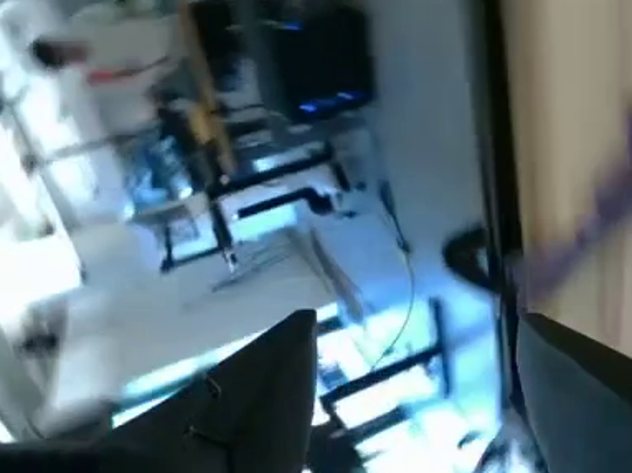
more distant: the point at column 332, row 424 or the point at column 101, row 183	the point at column 101, row 183
more distant: the point at column 251, row 89 or the point at column 40, row 386	the point at column 40, row 386
more distant: the point at column 603, row 299 or the point at column 324, row 65	the point at column 324, row 65
the point at column 160, row 46 distance to camera	11.5 feet
